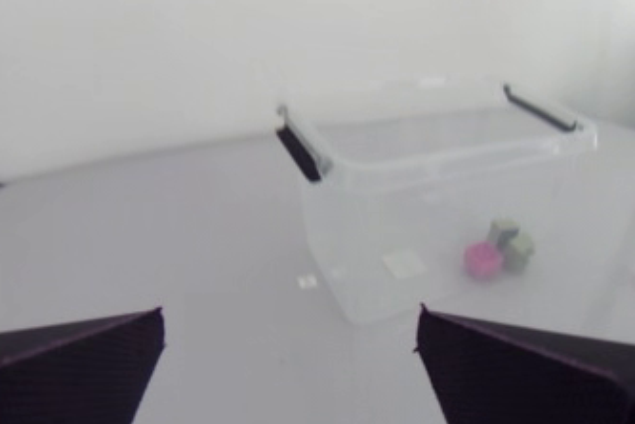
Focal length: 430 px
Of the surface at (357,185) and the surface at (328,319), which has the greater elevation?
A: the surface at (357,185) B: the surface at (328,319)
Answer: A
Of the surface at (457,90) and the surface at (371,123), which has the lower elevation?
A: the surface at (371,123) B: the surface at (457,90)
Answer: A
